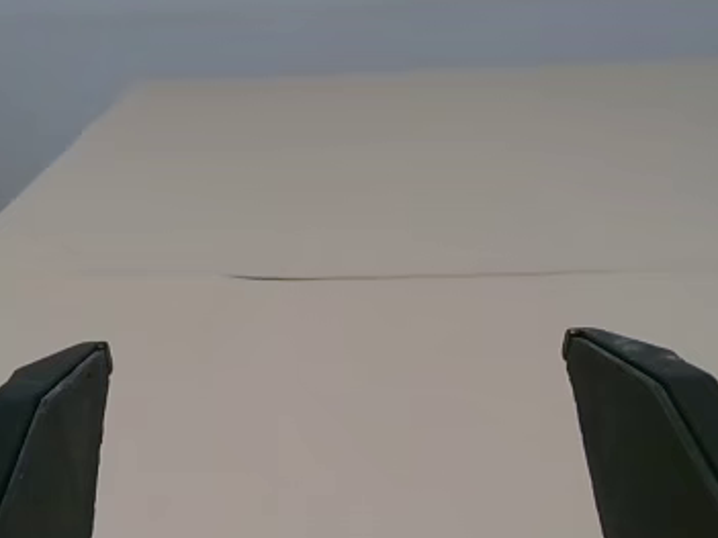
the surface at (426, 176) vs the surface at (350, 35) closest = the surface at (426, 176)
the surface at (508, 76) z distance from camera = 0.906 m
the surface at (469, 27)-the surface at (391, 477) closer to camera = the surface at (391, 477)
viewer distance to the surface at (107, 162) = 0.662 m
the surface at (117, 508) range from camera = 0.269 m
